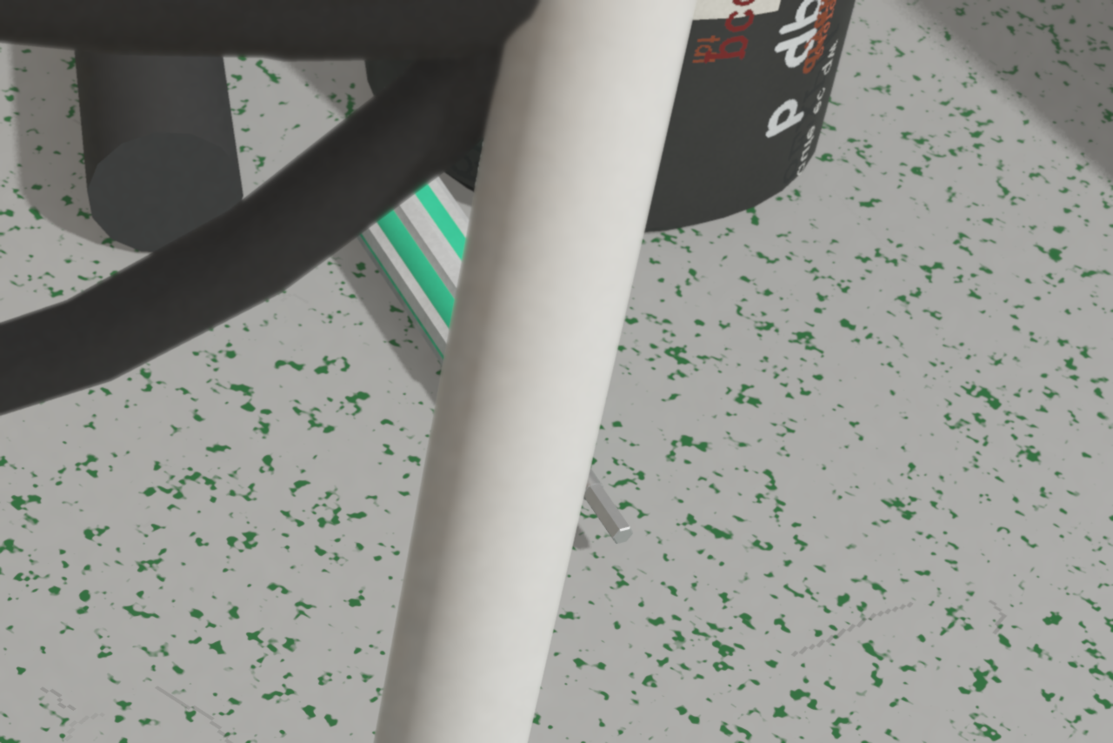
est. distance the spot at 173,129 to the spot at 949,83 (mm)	161
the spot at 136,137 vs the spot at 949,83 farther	spot at 949,83
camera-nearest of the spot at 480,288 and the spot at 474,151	spot at 480,288
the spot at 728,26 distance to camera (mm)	534
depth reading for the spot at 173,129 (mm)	526
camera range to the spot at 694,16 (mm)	530
